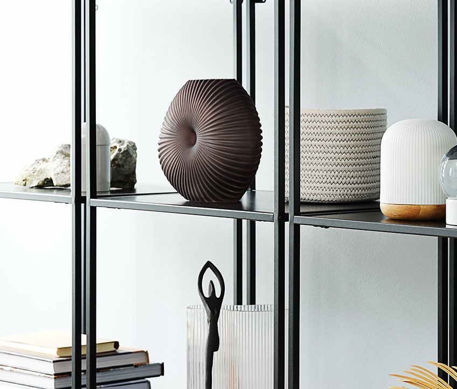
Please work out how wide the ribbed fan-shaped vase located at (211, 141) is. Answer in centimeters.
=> 17 cm.
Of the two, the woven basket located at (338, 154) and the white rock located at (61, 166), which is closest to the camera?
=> The woven basket.
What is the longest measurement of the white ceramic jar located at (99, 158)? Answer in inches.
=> 5 in.
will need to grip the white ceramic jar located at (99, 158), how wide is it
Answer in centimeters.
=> 6 cm.
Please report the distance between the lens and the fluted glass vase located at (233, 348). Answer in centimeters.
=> 195 cm.
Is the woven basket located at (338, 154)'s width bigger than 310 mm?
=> No.
